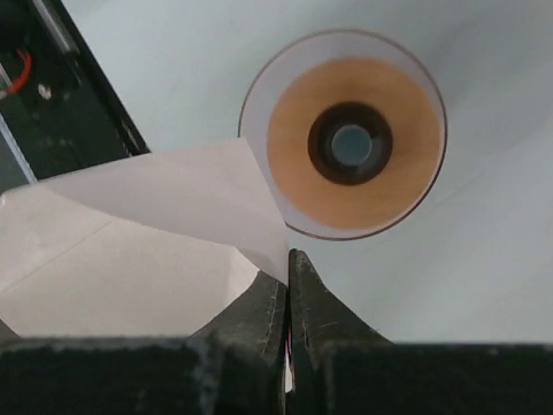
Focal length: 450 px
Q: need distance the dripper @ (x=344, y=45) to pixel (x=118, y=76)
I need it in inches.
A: 12.0 inches
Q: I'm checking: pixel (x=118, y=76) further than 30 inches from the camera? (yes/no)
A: no
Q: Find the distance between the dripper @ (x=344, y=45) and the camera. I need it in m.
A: 0.308 metres
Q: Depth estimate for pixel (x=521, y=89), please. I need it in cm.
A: 41.5 centimetres
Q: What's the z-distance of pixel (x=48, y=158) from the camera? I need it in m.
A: 0.534 metres
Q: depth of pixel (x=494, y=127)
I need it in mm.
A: 422 millimetres
